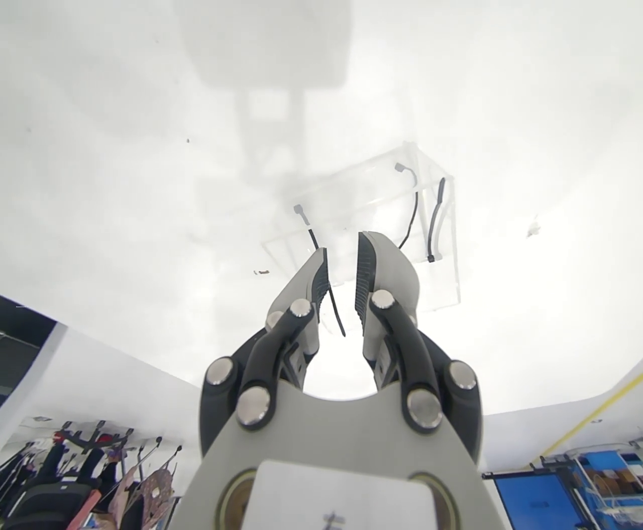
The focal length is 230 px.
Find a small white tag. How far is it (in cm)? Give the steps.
Pixel: (291, 496)
Endpoints: (250, 495), (431, 495)
Size in the image = 431 - 250 = 181 px
Actual size ≈ 3.6 cm
Distance from the camera = focal length × actual size / size in the image = 230 × 3.6 / 181 = 4.6 cm
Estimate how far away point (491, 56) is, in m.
0.10
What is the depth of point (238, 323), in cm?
22.0
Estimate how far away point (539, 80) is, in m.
0.11
